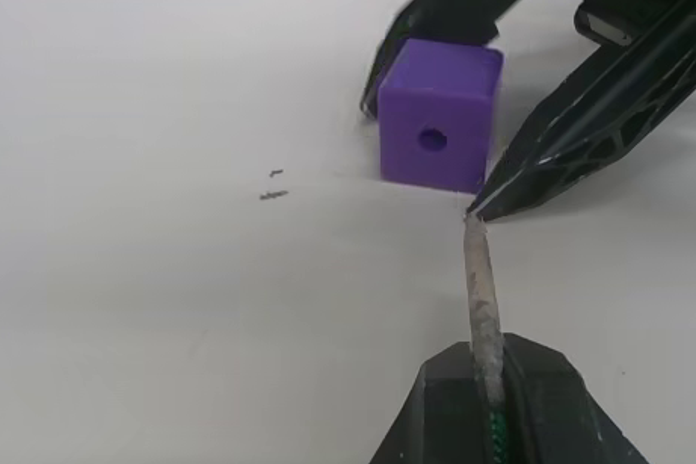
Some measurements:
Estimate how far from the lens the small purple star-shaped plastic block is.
14.8cm

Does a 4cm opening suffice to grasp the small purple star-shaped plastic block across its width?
Yes

